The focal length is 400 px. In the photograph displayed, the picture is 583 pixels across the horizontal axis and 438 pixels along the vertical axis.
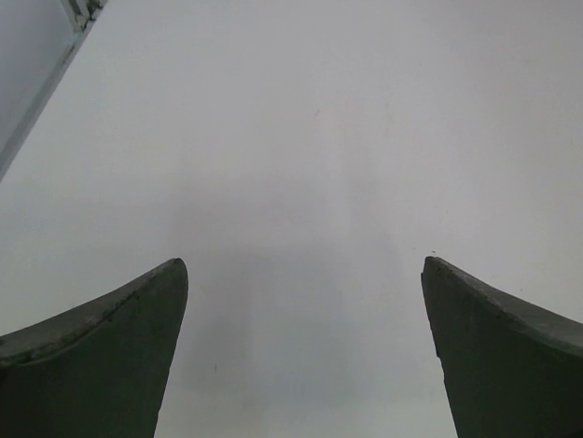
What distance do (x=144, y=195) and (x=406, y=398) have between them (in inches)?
8.64

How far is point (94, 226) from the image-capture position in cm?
28.1

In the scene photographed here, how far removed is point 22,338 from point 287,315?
167 mm

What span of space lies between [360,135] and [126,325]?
26.1 centimetres

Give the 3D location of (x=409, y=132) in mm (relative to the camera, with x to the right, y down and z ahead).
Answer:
(97, -71, 324)

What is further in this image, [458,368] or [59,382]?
[458,368]

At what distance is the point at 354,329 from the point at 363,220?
3.05 inches

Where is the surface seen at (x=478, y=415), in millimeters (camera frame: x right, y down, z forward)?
(48, 51, 101)

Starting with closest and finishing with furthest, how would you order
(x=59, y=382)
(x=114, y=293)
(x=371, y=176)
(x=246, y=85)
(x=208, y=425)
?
(x=59, y=382) < (x=114, y=293) < (x=208, y=425) < (x=371, y=176) < (x=246, y=85)

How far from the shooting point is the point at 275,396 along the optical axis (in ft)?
0.685

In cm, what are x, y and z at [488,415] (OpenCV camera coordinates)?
(4.8, 4.8, 9.5)

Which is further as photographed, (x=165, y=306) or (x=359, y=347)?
(x=359, y=347)

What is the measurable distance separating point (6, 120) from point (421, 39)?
41.9cm

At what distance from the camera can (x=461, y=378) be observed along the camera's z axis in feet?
0.368

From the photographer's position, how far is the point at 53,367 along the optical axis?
74mm

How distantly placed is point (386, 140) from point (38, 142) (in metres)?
0.285

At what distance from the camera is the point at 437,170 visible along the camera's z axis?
0.298 metres

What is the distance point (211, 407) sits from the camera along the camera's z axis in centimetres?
20.7

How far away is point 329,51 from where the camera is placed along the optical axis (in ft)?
1.305

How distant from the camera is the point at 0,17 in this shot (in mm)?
396

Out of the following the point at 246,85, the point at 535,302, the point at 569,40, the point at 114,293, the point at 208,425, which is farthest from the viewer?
the point at 569,40

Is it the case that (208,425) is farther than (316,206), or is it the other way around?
(316,206)

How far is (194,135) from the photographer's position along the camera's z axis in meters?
0.332
